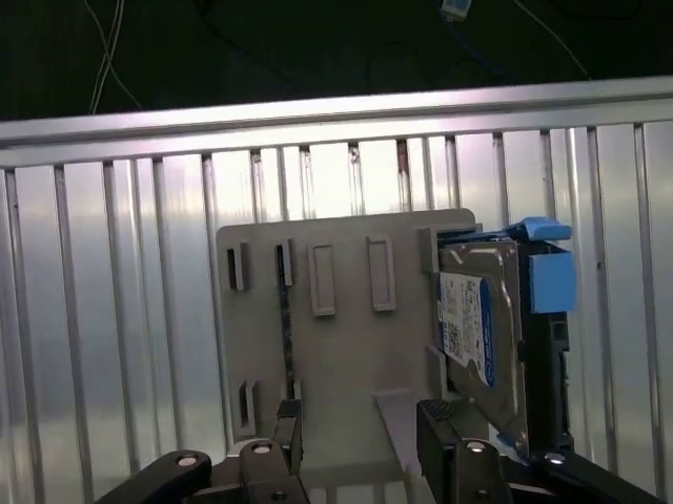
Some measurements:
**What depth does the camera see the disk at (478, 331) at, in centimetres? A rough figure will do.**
24 cm

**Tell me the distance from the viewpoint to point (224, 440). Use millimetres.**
338 mm

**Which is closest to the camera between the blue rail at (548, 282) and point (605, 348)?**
the blue rail at (548, 282)

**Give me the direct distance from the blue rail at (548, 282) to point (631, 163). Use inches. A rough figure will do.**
9 in

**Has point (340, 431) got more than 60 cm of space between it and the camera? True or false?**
false

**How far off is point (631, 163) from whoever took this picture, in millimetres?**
344 mm

